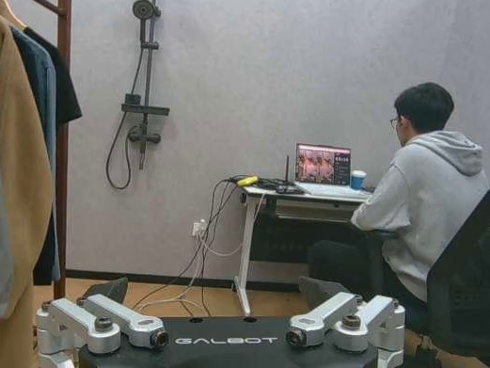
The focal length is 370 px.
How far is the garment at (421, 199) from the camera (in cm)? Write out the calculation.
True span ~ 52.9 cm
Edge pixels: (387, 261), (458, 133)
Span in pixels = sqrt((458 - 387)**2 + (261 - 133)**2) = 146 px
Depth = focal length * true span / span in pixels = 370 * 52.9 / 146 = 134.1 cm
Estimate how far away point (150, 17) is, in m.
1.97
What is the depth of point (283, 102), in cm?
224.9
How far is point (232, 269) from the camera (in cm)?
242.7
